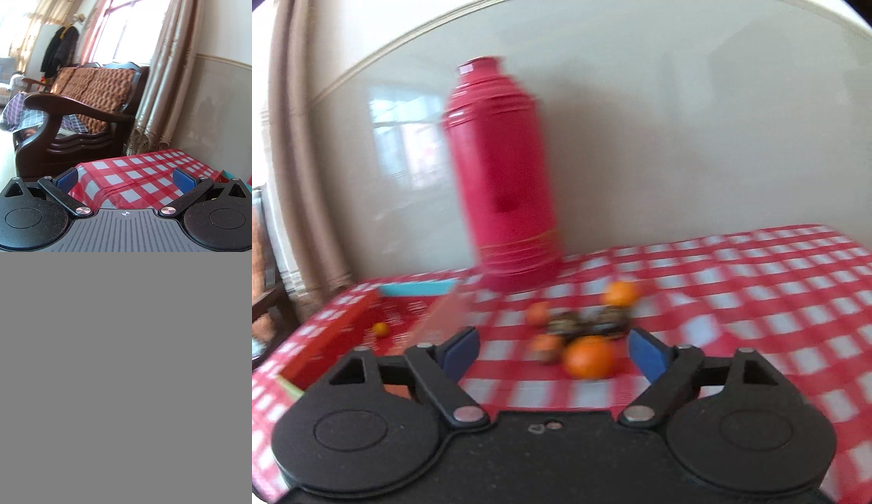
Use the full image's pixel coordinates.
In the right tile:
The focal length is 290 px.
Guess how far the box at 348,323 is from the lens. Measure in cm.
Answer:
33.5
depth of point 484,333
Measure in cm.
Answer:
34.7
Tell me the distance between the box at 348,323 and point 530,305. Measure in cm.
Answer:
27.4
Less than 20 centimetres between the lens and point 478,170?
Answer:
Nope
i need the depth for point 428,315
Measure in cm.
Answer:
29.6
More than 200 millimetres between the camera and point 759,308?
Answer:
Yep
